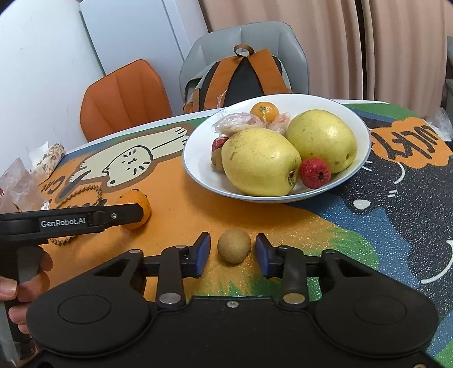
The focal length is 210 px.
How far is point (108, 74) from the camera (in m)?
0.857
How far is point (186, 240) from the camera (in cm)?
19.1
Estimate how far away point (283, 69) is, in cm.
55.9
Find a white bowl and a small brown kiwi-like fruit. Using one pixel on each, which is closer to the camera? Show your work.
White bowl: pixel (198, 167), depth ~ 21.4 cm
Small brown kiwi-like fruit: pixel (234, 245), depth ~ 15.4 cm
Compare the depths: 15.4 < 21.4
Answer: small brown kiwi-like fruit
